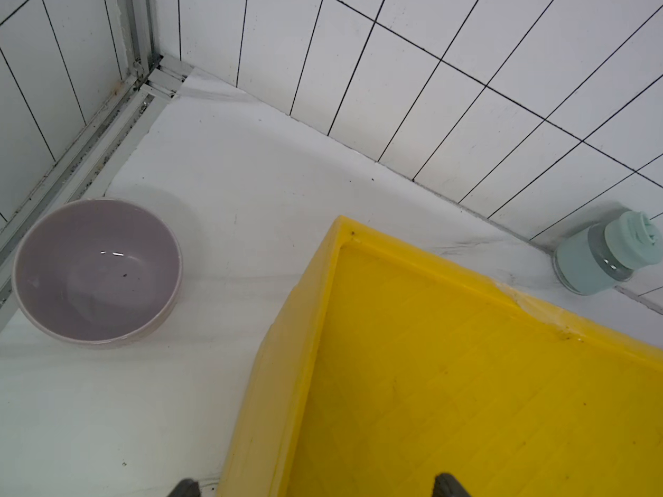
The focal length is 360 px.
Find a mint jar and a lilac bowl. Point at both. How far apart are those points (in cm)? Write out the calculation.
Mint jar: at (607, 250), depth ~ 44.5 cm
Lilac bowl: at (97, 269), depth ~ 31.6 cm
Gap across the image ~ 56.2 cm
Depth gap = 44.5 - 31.6 = 12.9 cm
Total distance = sqrt(gap across the image**2 + depth gap**2) = sqrt(56.2**2 + 12.9**2) = 57.7 cm
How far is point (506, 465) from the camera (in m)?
0.136
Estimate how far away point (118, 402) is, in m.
0.295
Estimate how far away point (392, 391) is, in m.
0.131
